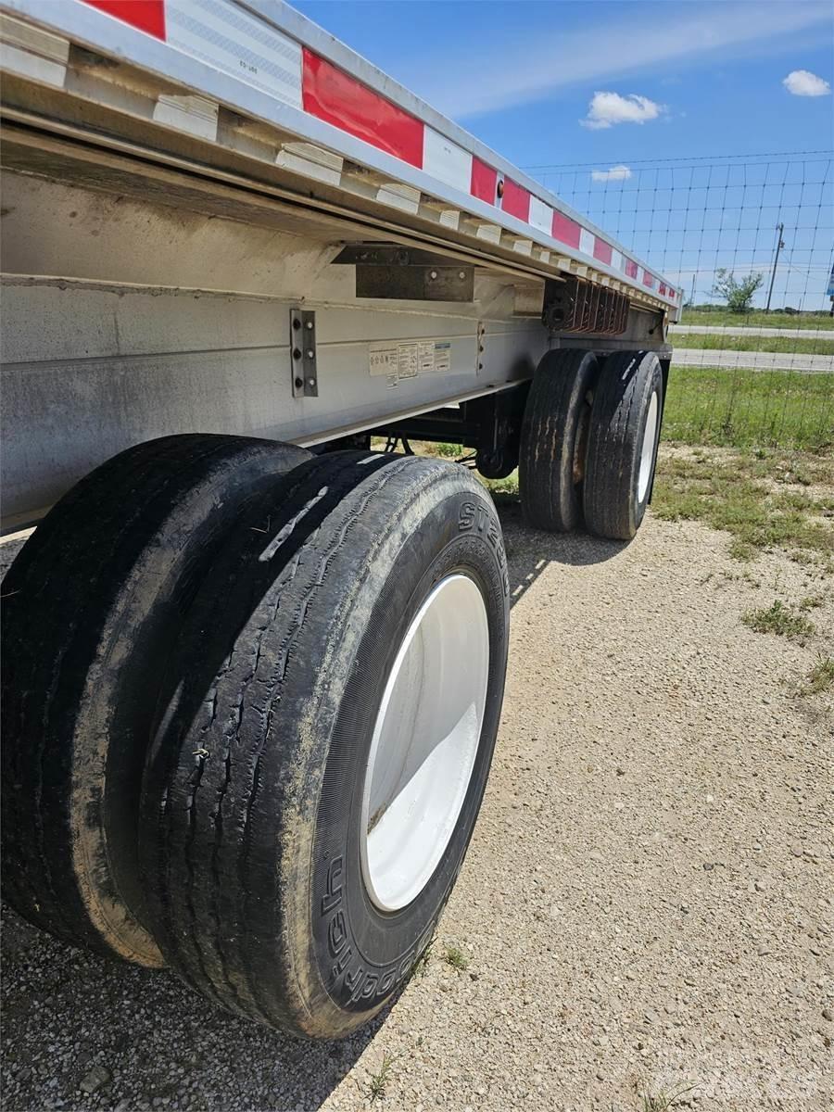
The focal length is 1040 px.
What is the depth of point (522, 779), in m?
2.876
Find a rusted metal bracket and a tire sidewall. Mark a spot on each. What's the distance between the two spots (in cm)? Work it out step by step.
Rusted metal bracket: pixel (408, 273), depth ≈ 263.0 cm
Tire sidewall: pixel (334, 873), depth ≈ 173.3 cm
Difference across the image ≈ 125.0 cm
Depth difference = 263.0 - 173.3 = 89.7 cm
Total distance = sqrt(difference across the image^2 + depth difference^2) = sqrt(125.0^2 + 89.7^2) = 153.9 cm
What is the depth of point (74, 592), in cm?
172.8
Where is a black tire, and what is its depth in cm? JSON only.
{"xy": [305, 738], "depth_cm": 164.1}
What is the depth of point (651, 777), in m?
2.897
